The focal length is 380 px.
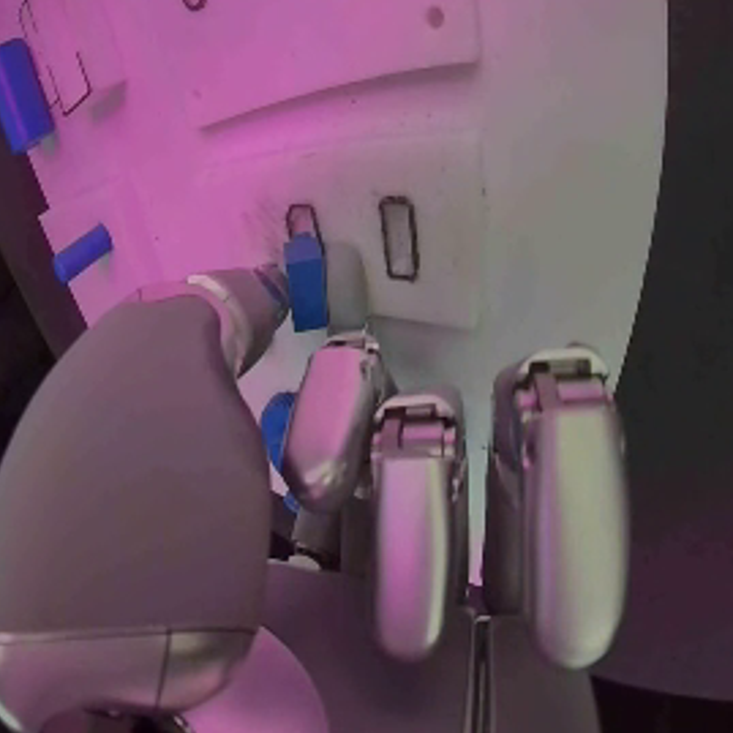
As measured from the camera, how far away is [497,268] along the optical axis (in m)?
0.12

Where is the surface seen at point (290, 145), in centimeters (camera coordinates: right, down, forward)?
(-2.5, -6.4, 12.2)

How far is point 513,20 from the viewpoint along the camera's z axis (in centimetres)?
7.7

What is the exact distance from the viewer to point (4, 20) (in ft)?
0.40

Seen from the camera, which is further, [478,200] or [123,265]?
[123,265]

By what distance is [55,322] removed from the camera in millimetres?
392

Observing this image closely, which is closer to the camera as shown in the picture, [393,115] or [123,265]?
[393,115]

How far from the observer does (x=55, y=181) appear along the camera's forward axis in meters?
0.20

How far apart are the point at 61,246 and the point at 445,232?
0.29m

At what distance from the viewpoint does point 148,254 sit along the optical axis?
18.9cm

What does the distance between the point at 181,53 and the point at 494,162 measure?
0.377ft

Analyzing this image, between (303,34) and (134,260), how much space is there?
0.516ft

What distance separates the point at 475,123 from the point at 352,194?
0.141 feet

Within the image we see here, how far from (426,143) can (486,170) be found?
1.9 centimetres

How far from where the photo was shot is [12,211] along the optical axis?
0.28m

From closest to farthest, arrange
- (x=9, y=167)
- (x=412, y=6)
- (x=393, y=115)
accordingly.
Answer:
(x=412, y=6), (x=393, y=115), (x=9, y=167)

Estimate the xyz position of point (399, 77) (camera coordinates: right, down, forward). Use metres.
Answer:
(0.013, -0.067, 0.097)

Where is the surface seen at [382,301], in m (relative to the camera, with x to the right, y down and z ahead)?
(0.006, -0.019, 0.137)

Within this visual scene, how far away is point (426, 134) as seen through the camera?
10.0 cm

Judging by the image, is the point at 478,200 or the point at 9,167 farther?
the point at 9,167

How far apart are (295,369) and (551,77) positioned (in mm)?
154

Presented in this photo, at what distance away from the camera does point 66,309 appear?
1.115 feet

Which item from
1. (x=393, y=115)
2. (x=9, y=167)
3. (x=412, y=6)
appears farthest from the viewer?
(x=9, y=167)
